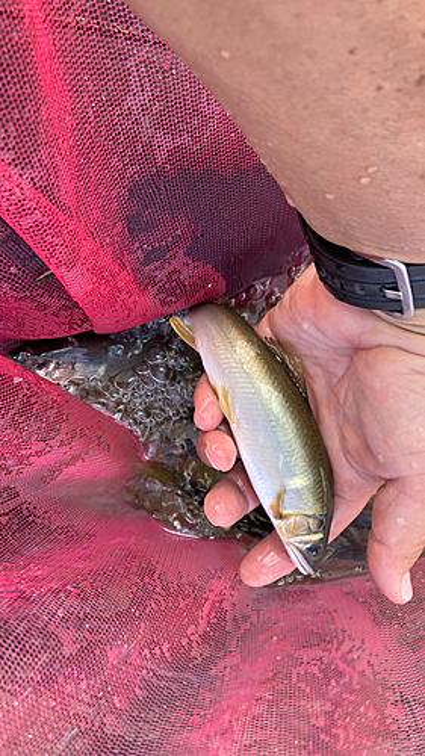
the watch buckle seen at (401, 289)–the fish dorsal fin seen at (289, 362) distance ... 8.6 cm.
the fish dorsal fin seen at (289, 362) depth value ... 29.0 cm.
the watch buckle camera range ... 21.3 cm.
